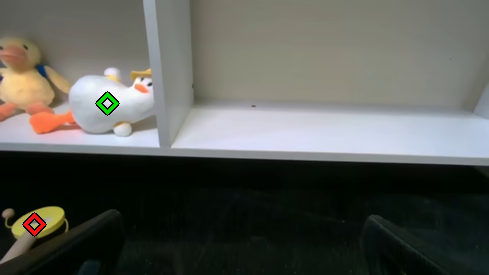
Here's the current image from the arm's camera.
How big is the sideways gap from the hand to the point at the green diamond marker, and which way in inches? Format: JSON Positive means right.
{"right_in": -7.1}
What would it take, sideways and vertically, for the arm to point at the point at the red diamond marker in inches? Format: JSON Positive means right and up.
{"right_in": -9.9, "up_in": -6.1}
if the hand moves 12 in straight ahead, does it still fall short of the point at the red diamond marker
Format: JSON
{"result": false}
